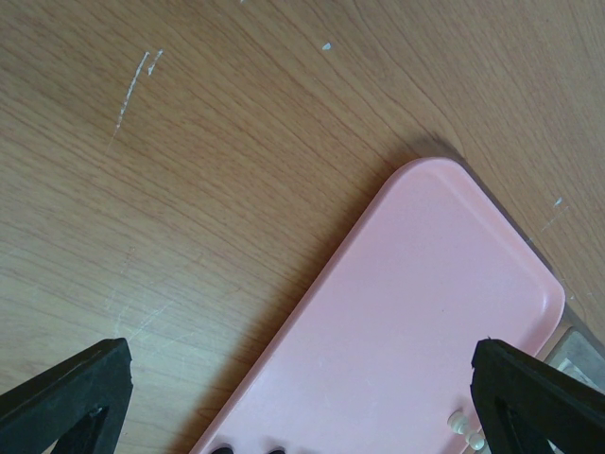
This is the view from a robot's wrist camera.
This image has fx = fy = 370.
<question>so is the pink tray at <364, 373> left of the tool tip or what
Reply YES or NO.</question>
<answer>NO.</answer>
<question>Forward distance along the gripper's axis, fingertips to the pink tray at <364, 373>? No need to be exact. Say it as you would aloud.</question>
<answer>Eleven centimetres.</answer>
